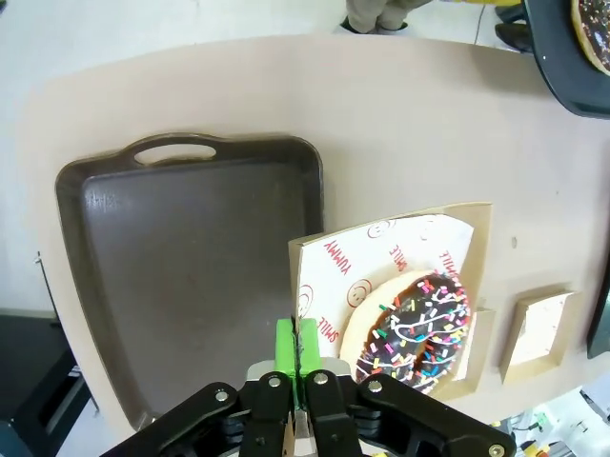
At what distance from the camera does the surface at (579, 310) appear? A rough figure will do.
about 44 cm
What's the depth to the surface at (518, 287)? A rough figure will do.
about 41 cm
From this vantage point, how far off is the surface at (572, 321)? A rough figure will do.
about 44 cm
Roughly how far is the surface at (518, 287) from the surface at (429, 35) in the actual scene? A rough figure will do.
about 104 cm
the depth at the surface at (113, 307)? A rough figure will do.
about 37 cm
